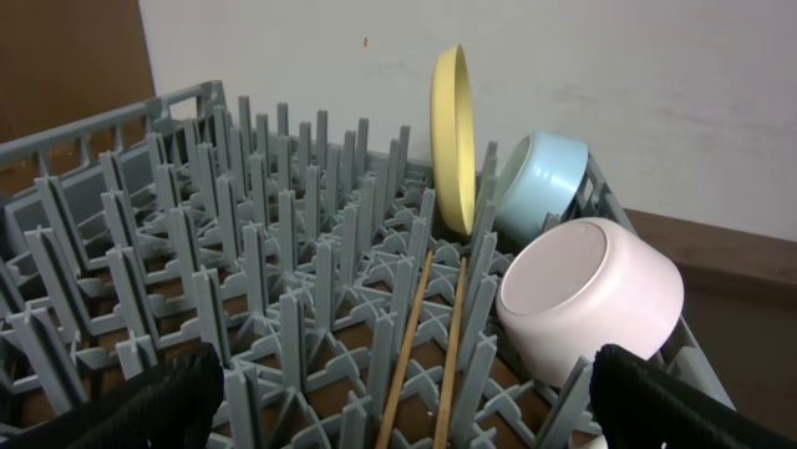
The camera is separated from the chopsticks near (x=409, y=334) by 299 millimetres.
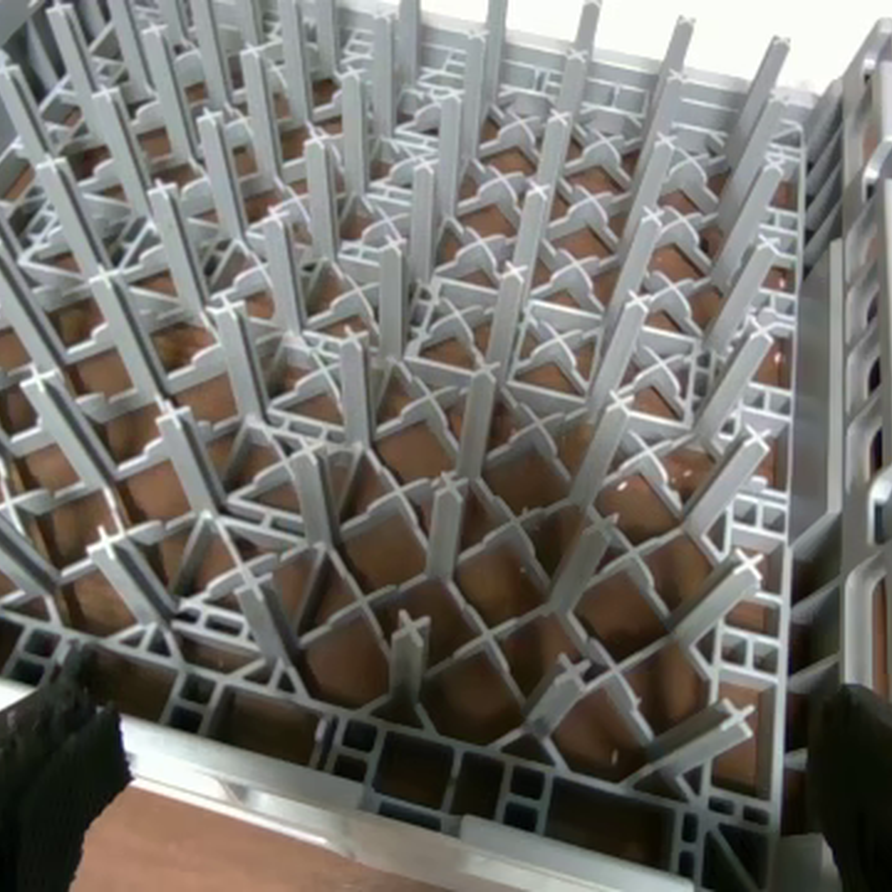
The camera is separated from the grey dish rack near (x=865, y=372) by 345 millimetres.
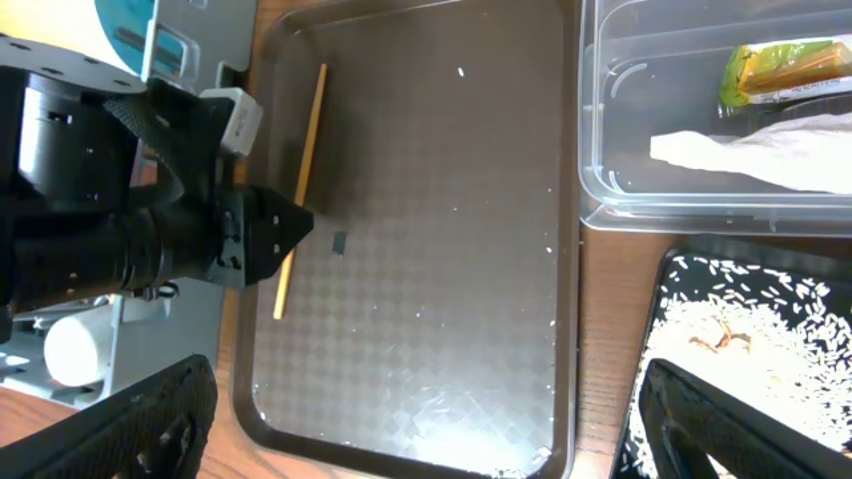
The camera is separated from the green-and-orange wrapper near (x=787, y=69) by 253 millimetres.
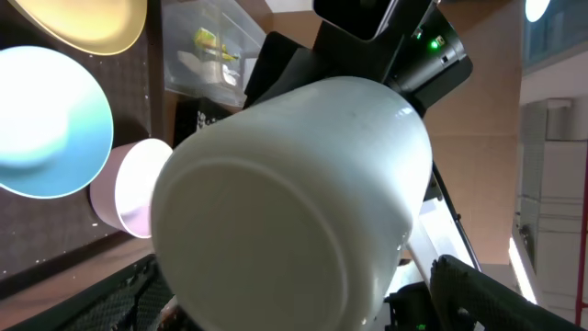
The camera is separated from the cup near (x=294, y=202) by 57 millimetres.
